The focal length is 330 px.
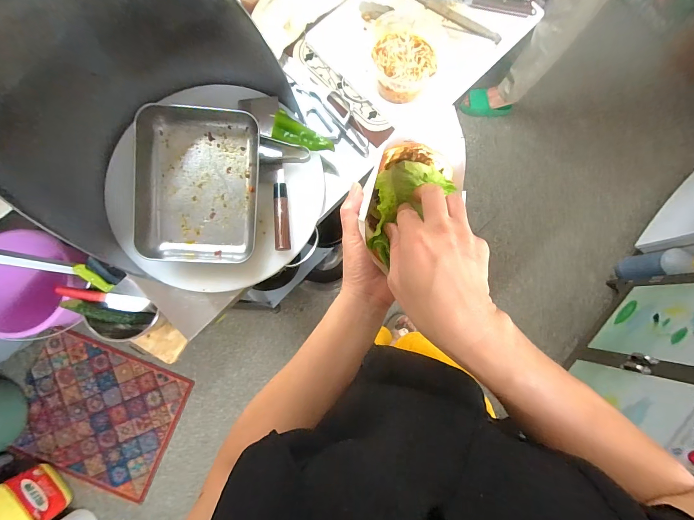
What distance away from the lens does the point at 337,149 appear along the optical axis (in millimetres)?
661

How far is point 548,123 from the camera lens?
5.080 ft

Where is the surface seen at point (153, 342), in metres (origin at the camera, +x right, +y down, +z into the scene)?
(-0.627, 0.268, 1.067)

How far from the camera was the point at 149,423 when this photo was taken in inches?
50.36

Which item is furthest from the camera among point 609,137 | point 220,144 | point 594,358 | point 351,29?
point 609,137

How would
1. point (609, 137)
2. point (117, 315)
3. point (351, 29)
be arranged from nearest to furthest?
point (351, 29), point (117, 315), point (609, 137)

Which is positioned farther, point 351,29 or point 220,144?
point 351,29

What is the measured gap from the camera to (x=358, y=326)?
336mm

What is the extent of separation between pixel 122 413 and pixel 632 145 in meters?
2.508

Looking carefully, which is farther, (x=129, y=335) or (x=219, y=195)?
(x=129, y=335)

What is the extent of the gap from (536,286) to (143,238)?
4.798 ft

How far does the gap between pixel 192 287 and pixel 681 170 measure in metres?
2.132

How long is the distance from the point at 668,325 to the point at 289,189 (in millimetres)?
1264

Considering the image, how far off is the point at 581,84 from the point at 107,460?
253.9 cm

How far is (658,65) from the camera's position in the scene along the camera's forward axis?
1.513 metres

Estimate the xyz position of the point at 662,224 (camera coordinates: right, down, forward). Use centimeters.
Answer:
(129.0, -14.7, 134.6)

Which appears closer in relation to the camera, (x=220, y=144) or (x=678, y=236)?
(x=220, y=144)

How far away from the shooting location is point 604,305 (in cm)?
139.4

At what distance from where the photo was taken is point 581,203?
151.2 cm

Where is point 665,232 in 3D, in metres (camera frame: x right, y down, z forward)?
(1.282, -0.113, 1.321)

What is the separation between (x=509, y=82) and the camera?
4.511 ft

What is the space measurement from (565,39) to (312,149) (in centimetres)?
114.0

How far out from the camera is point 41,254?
101.9cm
